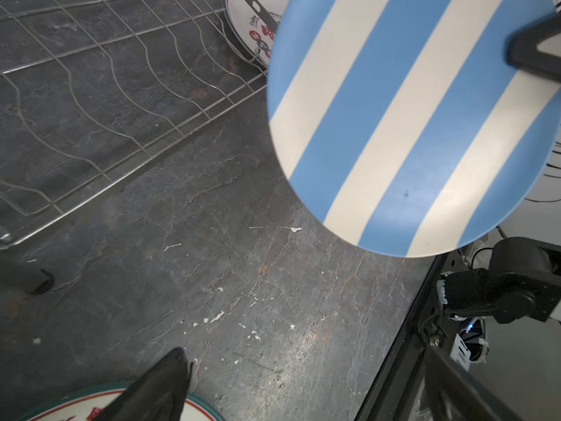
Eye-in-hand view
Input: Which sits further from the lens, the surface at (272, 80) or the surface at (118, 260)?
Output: the surface at (118, 260)
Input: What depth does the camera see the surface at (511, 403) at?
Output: 14 in
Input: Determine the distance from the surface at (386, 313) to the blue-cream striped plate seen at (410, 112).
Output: 10 in
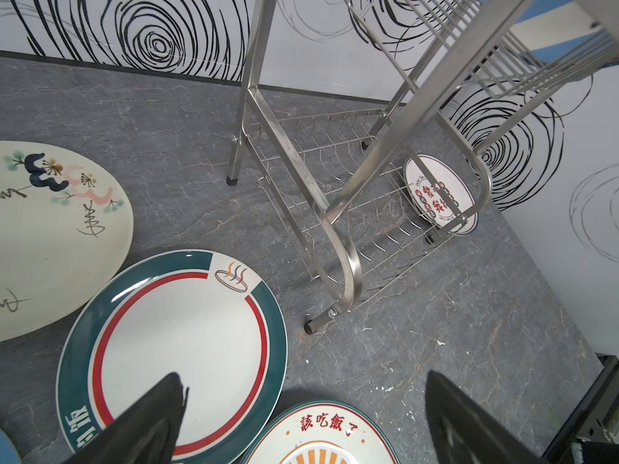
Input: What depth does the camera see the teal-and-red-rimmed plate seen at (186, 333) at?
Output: 11 in
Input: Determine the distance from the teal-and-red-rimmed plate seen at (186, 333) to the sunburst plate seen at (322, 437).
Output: 7 in
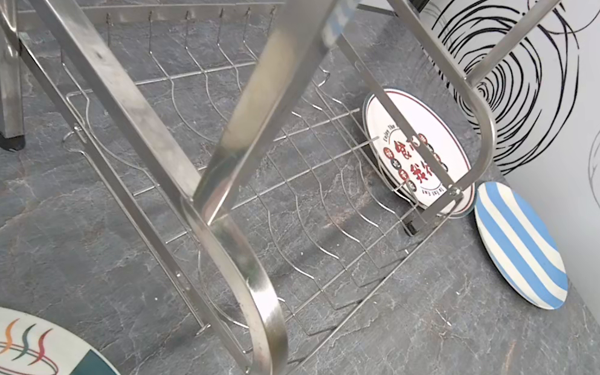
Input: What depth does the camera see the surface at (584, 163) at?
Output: 25 in
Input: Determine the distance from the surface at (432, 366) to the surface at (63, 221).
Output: 13 in
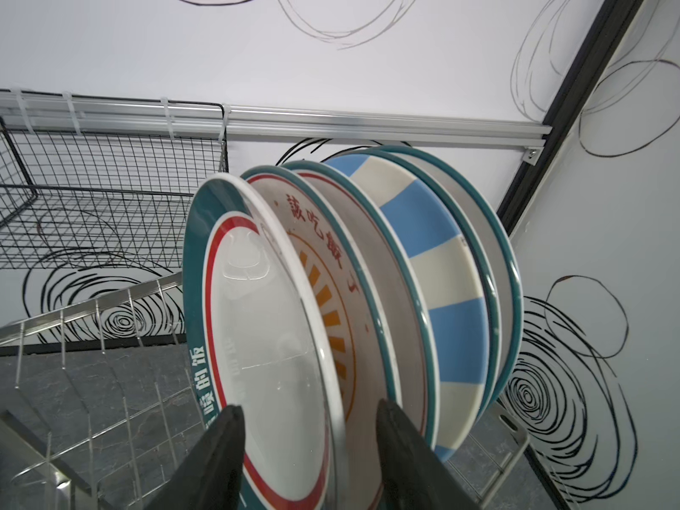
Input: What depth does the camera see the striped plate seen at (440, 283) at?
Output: 6 in
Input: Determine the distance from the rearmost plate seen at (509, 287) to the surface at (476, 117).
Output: 16 in
